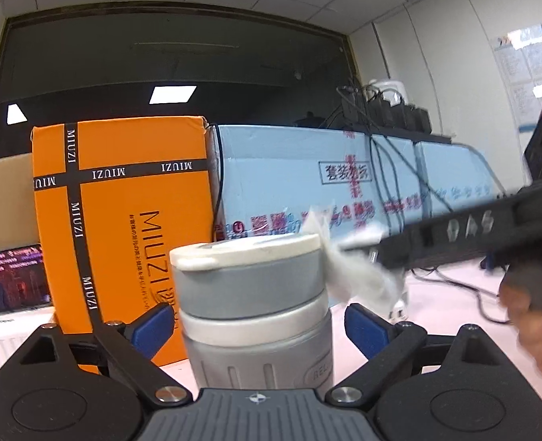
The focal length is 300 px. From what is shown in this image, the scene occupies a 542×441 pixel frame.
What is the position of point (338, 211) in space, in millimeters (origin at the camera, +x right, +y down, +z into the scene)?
(111, -16, 481)

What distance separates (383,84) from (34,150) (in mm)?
2541

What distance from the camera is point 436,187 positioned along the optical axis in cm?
67.6

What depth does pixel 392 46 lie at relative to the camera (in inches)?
95.93

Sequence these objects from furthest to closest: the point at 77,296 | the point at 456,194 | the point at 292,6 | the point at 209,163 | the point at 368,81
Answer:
the point at 368,81
the point at 292,6
the point at 456,194
the point at 209,163
the point at 77,296

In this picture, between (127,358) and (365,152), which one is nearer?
(127,358)

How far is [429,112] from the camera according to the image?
228.3cm

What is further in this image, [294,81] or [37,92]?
[294,81]

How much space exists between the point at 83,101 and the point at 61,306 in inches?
132.11

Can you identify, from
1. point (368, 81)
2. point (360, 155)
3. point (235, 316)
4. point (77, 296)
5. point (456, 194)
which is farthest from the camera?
point (368, 81)

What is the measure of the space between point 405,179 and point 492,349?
58.0 centimetres

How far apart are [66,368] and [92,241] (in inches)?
10.07

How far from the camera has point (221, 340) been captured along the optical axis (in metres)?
0.116

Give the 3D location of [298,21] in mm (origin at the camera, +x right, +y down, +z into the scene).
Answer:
(293, -1989, 2511)

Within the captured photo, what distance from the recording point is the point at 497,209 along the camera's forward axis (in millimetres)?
95

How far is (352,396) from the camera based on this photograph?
0.192ft

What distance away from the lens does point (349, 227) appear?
1.616 feet

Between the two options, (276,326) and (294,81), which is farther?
(294,81)

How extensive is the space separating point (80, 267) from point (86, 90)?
133.23 inches

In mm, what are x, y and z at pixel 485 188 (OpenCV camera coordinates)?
(741, -119, 839)

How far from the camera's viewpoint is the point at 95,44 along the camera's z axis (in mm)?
1989

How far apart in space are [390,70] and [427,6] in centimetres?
82.1

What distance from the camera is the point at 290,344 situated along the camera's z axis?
0.118 metres
